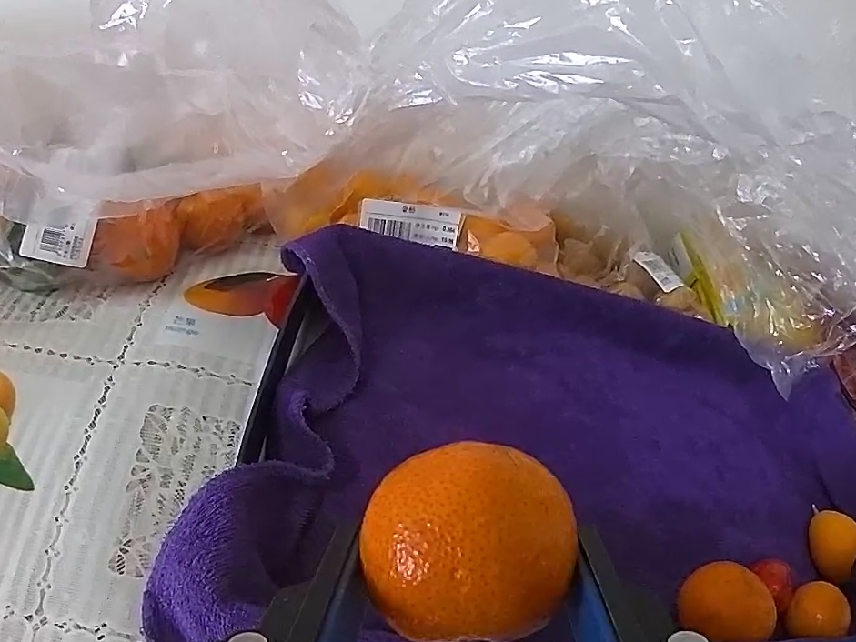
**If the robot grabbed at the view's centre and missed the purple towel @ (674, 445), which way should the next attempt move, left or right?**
right

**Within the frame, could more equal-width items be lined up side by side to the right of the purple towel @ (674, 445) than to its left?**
no

